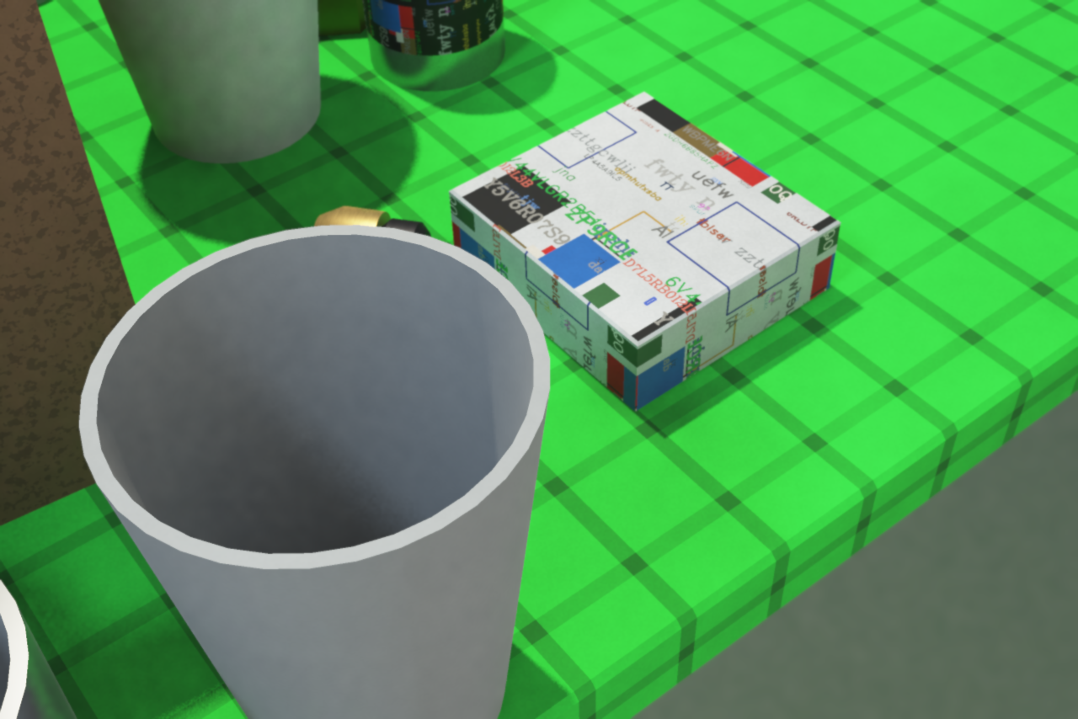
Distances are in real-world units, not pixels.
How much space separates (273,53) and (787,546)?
0.741 feet

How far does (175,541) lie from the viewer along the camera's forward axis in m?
0.224

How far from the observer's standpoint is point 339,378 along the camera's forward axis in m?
0.300

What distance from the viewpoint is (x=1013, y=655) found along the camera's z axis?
119.9 centimetres

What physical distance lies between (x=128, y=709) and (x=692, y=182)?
21.4cm

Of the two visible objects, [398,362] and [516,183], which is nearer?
[398,362]

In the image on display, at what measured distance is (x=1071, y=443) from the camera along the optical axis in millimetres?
1365

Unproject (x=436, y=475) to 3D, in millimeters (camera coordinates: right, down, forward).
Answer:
(-23, 26, 313)

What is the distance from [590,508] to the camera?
0.359 m

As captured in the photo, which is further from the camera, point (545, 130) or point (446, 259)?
point (545, 130)

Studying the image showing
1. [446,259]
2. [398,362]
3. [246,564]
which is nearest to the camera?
[246,564]

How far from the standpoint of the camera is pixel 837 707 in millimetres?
1168

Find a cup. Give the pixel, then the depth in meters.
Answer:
[328, 452], 0.312 meters

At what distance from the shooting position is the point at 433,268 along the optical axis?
0.903 feet

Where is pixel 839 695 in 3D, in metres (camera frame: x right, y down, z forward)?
(0.257, 0.288, 1.176)

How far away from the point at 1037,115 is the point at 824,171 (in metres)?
0.082

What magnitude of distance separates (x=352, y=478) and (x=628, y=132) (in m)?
0.162

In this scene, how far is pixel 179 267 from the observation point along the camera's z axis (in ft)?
1.409
